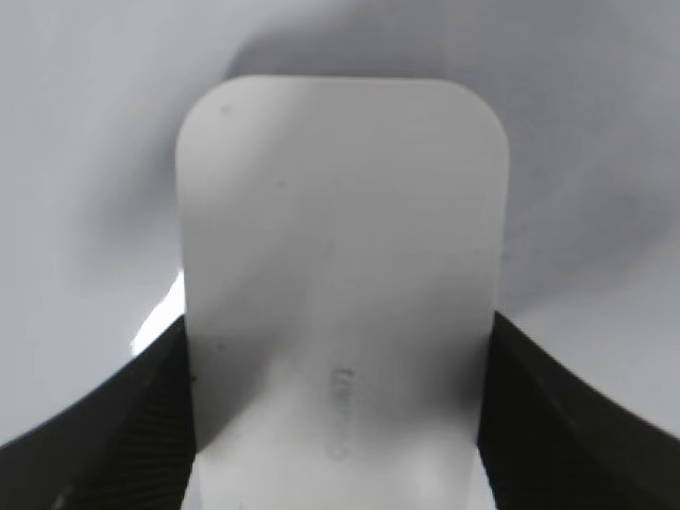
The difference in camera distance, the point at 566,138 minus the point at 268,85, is 0.05 meters.
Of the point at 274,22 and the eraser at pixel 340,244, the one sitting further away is the point at 274,22.
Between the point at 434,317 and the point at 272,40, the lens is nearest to the point at 434,317.
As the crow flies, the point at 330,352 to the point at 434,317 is 0.02 meters.
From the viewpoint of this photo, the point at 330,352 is 0.11 meters away.
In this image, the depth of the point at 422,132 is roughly 0.10 meters.
